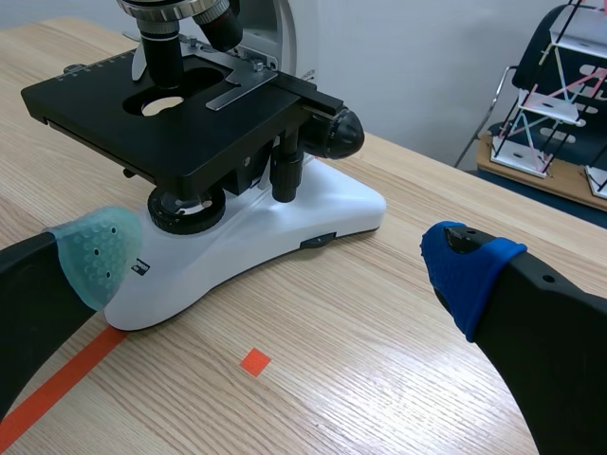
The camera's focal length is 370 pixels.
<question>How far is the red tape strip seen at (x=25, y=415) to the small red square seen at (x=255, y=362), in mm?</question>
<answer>about 172 millimeters</answer>
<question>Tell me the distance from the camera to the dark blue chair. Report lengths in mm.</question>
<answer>about 1222 millimeters</answer>
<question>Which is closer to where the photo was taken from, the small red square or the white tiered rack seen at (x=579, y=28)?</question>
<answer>the small red square</answer>
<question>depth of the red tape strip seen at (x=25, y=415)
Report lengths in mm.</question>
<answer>about 271 millimeters</answer>
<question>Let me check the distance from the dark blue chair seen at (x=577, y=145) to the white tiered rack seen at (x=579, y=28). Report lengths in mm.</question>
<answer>about 453 millimeters</answer>
